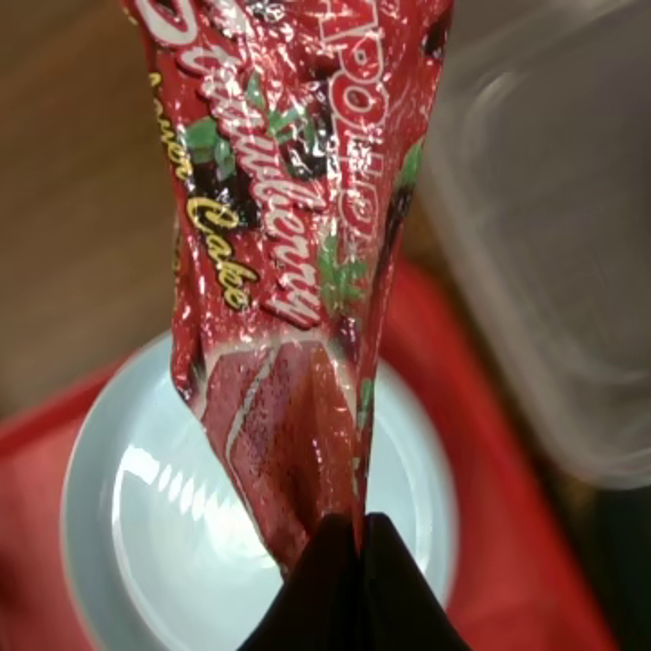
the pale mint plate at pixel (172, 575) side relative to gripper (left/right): left
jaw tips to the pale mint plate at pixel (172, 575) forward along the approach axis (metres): 0.133
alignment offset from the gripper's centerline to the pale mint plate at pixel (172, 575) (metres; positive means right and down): -0.088, 0.156
